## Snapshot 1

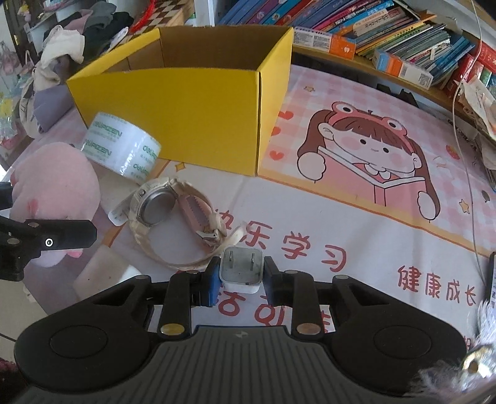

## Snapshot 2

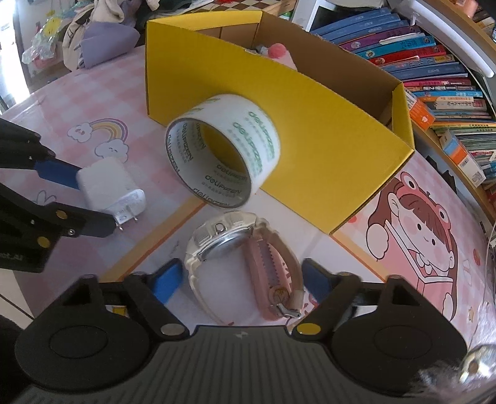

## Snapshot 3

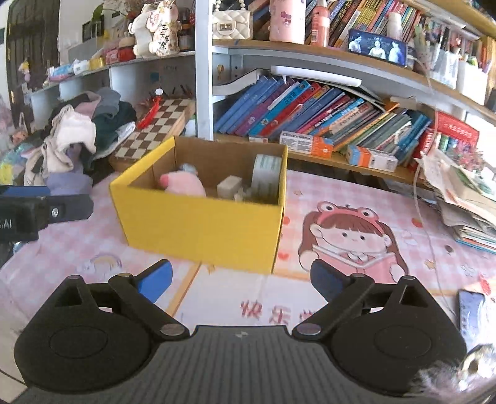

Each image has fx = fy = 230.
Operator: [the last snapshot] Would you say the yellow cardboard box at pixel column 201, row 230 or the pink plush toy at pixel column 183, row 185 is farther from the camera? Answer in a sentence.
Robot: The pink plush toy is deeper.
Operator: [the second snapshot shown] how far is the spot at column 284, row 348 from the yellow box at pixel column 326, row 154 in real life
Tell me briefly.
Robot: Approximately 136 millimeters.
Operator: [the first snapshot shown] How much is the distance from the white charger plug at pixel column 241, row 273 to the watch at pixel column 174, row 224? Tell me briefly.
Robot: Approximately 114 millimeters.
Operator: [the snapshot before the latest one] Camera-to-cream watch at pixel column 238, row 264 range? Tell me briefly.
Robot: 178 millimeters.
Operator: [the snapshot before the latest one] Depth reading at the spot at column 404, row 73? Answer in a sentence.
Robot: The depth is 359 millimeters.
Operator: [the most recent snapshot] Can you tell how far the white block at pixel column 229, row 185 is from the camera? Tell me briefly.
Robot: Depth: 444 millimeters.
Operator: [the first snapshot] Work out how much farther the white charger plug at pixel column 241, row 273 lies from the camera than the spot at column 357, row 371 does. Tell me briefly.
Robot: About 88 millimeters.
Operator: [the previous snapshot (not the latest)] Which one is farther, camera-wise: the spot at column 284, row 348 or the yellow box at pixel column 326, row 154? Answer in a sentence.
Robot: The yellow box at pixel column 326, row 154 is the more distant one.
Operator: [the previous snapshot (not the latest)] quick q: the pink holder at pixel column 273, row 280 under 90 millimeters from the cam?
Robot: No.
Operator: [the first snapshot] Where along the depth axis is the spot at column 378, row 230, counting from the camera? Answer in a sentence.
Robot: The spot at column 378, row 230 sits about 207 millimeters away.
